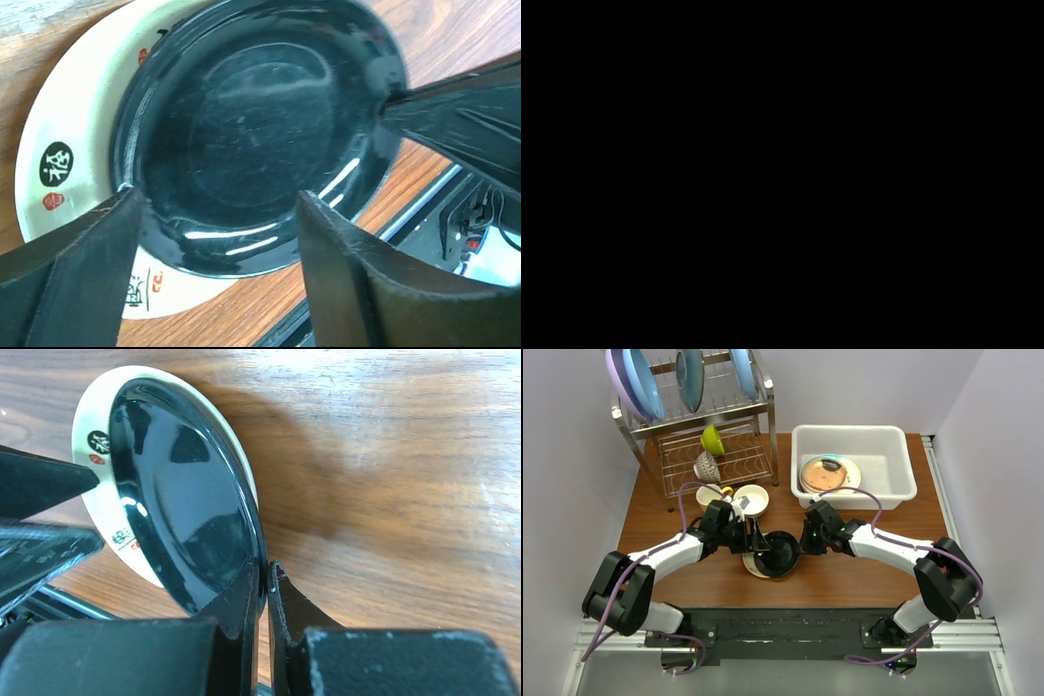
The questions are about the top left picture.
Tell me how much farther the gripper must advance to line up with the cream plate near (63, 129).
1.5 cm
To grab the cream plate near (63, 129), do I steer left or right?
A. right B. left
B
